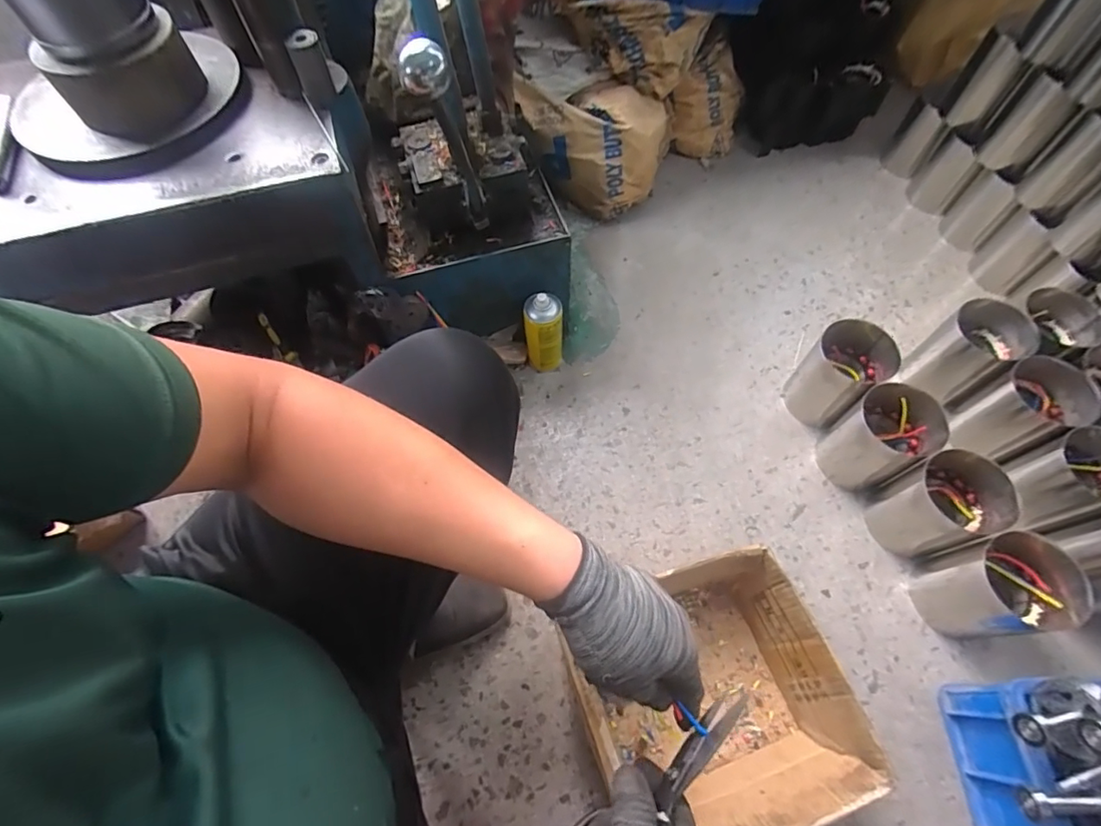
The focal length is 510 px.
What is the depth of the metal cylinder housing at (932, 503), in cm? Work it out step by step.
Edge pixels: (865, 522), (1010, 480)
Actual size ≈ 22.7 cm
Size in pixels = √((1010 - 865)² + (522 - 480)²) = 151 px
Depth = focal length · actual size / size in pixels = 510 · 22.7 / 151 = 76.7 cm
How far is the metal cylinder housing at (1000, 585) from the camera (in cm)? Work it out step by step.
Edge pixels: (907, 593), (1088, 577)
Actual size ≈ 25.0 cm
Size in pixels = √((1088 - 907)² + (593 - 577)²) = 182 px
Depth = focal length · actual size / size in pixels = 510 · 25.0 / 182 = 70.1 cm
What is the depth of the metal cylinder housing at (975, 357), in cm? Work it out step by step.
Edge pixels: (905, 384), (1024, 312)
Actual size ≈ 24.2 cm
Size in pixels = √((1024 - 905)² + (384 - 312)²) = 139 px
Depth = focal length · actual size / size in pixels = 510 · 24.2 / 139 = 88.8 cm
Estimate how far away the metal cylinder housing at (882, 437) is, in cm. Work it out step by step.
Edge pixels: (820, 470), (938, 402)
Actual size ≈ 21.8 cm
Size in pixels = √((938 - 820)² + (470 - 402)²) = 136 px
Depth = focal length · actual size / size in pixels = 510 · 21.8 / 136 = 81.8 cm
